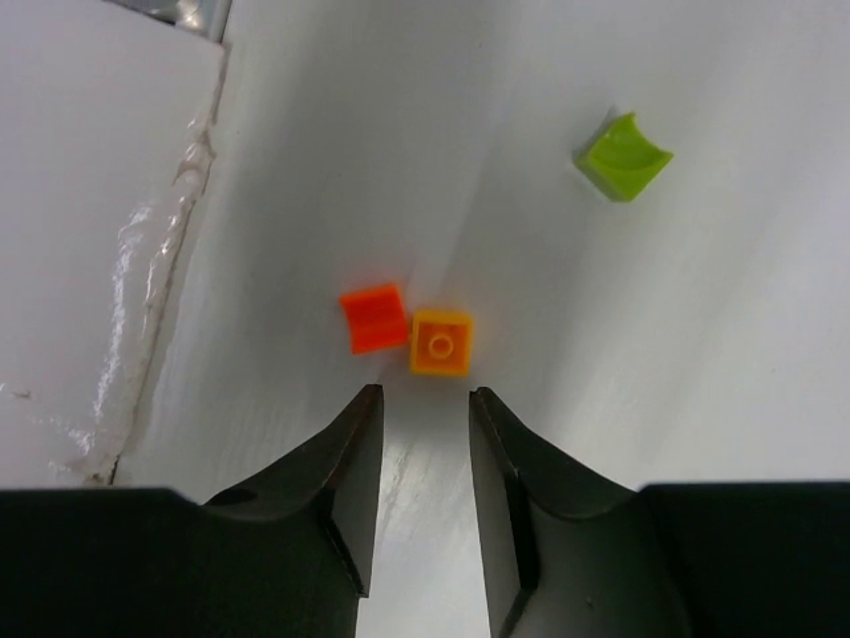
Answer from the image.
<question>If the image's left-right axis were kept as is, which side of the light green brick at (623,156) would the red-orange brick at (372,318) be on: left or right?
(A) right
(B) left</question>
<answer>(B)</answer>
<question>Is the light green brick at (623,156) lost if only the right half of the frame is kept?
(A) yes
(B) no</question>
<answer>(B)</answer>
